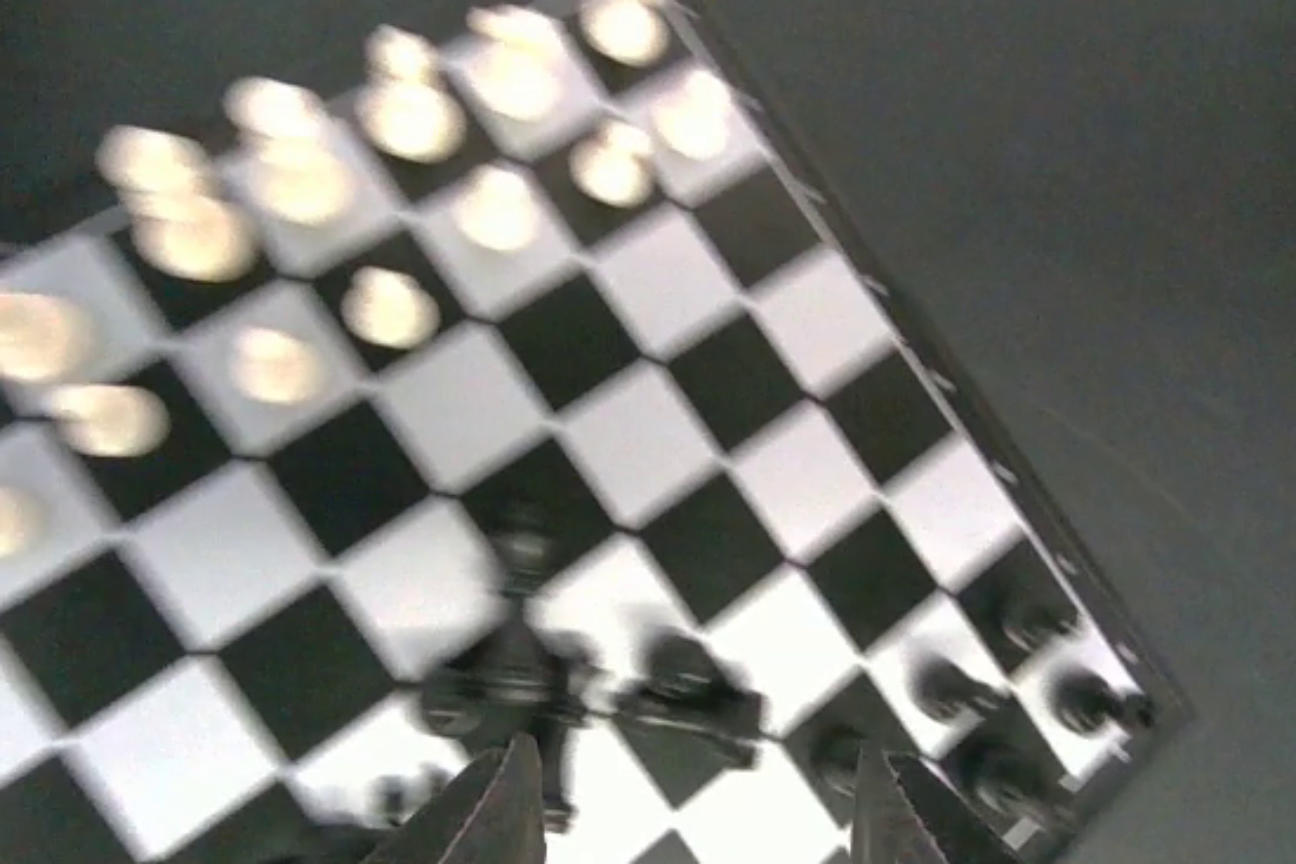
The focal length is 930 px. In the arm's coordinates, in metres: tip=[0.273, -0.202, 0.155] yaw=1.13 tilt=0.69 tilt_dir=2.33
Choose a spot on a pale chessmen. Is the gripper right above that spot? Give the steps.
Pale chessmen: pixel (623, 17)
Going straight down, the gripper lands at: (552, 722)
Error right in the picture ≈ 0.011 m
Error up in the picture ≈ 0.180 m
Picture right, in the arm's axes = (cos(yaw), sin(yaw)) = (cos(1.13), sin(1.13)) = (0.427, 0.904)
Picture up, in the arm's axes = (-sin(yaw), cos(yaw)) = (-0.904, 0.427)
Move = error right · picture right + error up · picture up = 0.011 · (0.427, 0.904) + 0.180 · (-0.904, 0.427) = (-0.158, 0.087) m
Target = tip + move = (0.273, -0.202) + (-0.158, 0.087) = (0.115, -0.115) m
Distance to move = √((-0.158)² + 0.087²) = 0.180 m
Lined up (within 0.02 m)? 0.180 ≥ 0.02, so no
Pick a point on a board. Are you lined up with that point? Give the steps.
Board: pixel (774, 476)
Going straight down, the gripper lands at: (552, 722)
Error right in the picture ≈ 0.057 m
Error up in the picture ≈ 0.061 m
Picture right, in the arm's axes = (cos(yaw), sin(yaw)) = (cos(1.13), sin(1.13)) = (0.427, 0.904)
Picture up, in the arm's axes = (-sin(yaw), cos(yaw)) = (-0.904, 0.427)
Move = error right · picture right + error up · picture up = 0.057 · (0.427, 0.904) + 0.061 · (-0.904, 0.427) = (-0.031, 0.078) m
Target = tip + move = (0.273, -0.202) + (-0.031, 0.078) = (0.242, -0.124) m
Distance to move = √((-0.031)² + 0.078²) = 0.084 m
Lined up (within 0.02 m)? 0.084 ≥ 0.02, so no
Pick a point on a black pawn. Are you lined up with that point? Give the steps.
Black pawn: pixel (1087, 705)
Going straight down, the gripper lands at: (552, 722)
Error right in the picture ≈ 0.144 m
Error up in the picture ≈ 0.003 m
Picture right, in the arm's axes = (cos(yaw), sin(yaw)) = (cos(1.13), sin(1.13)) = (0.427, 0.904)
Picture up, in the arm's axes = (-sin(yaw), cos(yaw)) = (-0.904, 0.427)
Move = error right · picture right + error up · picture up = 0.144 · (0.427, 0.904) + 0.003 · (-0.904, 0.427) = (0.059, 0.131) m
Target = tip + move = (0.273, -0.202) + (0.059, 0.131) = (0.332, -0.071) m
Distance to move = √(0.059² + 0.131²) = 0.144 m
Lined up (within 0.02 m)? 0.144 ≥ 0.02, so no
